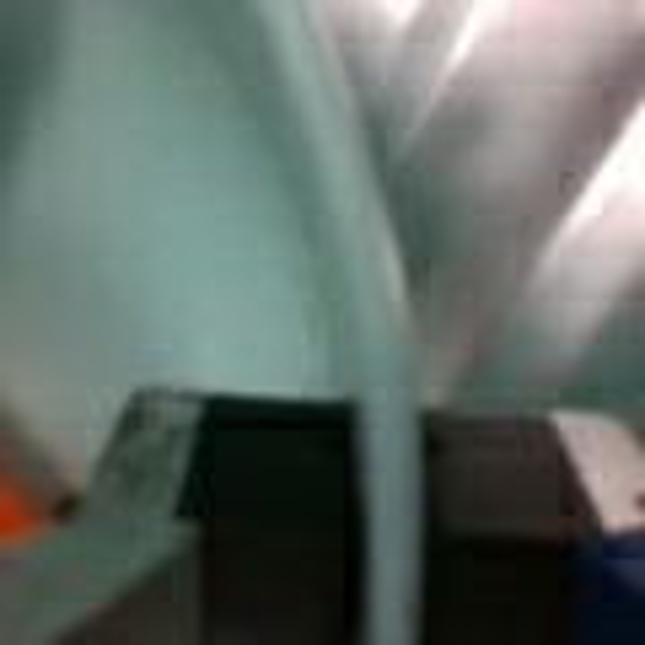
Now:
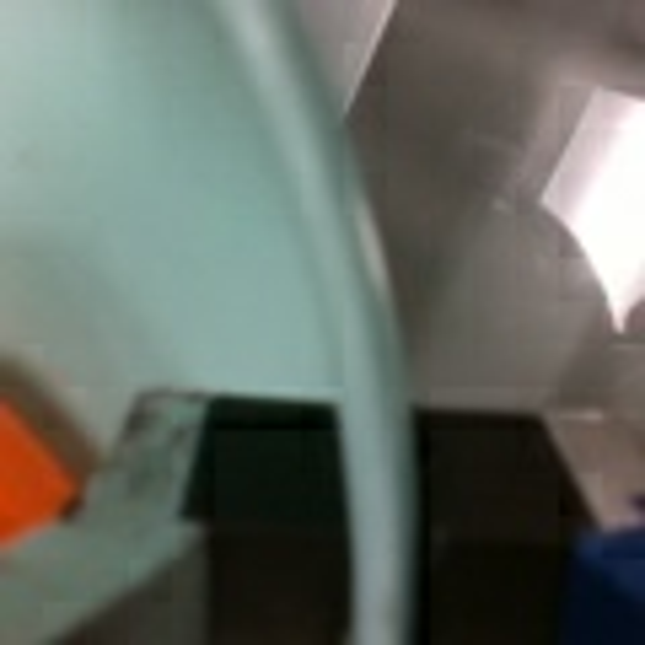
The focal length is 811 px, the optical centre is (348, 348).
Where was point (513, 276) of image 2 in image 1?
out of view
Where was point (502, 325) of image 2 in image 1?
out of view
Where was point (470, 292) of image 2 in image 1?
out of view
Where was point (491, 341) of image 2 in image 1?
out of view
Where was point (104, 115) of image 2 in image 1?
out of view
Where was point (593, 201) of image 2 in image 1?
out of view
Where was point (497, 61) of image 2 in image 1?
out of view
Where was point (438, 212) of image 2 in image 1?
out of view
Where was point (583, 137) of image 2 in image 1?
out of view
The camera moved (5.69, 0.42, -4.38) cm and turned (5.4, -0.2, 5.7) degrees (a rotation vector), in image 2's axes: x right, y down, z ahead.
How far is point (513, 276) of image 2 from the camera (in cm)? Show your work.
In image 1: out of view, so can't triangulate
Depth by eye: about 18.7 cm
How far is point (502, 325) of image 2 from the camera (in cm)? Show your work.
In image 1: out of view, so can't triangulate
Depth by eye: about 18.9 cm
